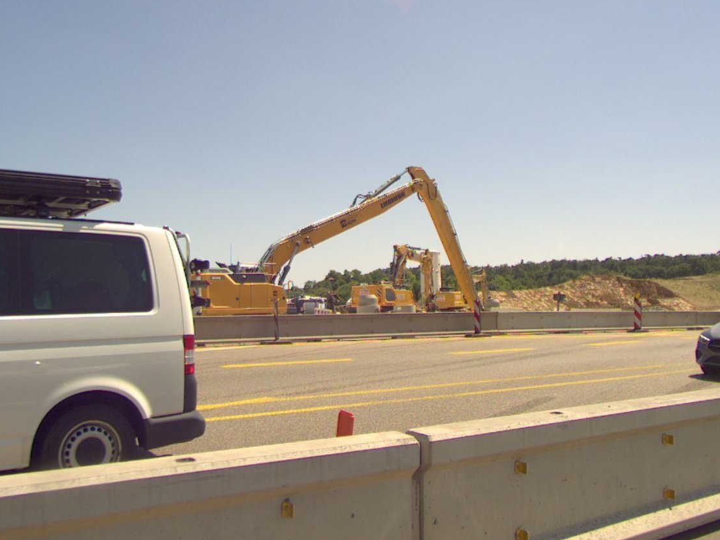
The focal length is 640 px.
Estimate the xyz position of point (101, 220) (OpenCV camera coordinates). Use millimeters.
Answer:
(-1866, -340, 4414)

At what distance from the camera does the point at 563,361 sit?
13.6 meters

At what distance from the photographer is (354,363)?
40.9 ft

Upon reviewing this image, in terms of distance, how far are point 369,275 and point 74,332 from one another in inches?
1799

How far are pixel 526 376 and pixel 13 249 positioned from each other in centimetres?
896

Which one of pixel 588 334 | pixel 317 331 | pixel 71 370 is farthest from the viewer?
pixel 588 334

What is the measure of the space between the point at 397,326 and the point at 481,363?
26.7 ft

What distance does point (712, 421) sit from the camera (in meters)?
4.57

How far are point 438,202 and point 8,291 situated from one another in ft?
95.0

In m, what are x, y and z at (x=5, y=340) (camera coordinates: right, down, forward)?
(-2.28, 0.44, 3.86)

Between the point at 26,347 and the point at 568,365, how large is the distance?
1090cm

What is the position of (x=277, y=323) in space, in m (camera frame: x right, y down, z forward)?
(-2.43, 1.50, 18.47)

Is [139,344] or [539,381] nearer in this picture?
[139,344]

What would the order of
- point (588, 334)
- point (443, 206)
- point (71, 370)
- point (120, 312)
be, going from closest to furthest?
point (71, 370) < point (120, 312) < point (588, 334) < point (443, 206)

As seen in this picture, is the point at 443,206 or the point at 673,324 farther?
the point at 443,206

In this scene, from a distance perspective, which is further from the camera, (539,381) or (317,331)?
(317,331)

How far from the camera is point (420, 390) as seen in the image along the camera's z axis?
30.4 ft

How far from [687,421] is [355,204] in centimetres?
2488

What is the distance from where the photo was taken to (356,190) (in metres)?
28.9

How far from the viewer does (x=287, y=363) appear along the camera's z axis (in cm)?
1191

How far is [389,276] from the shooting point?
47.1m

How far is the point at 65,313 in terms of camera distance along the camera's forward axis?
162 inches

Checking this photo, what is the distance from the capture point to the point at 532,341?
61.3ft
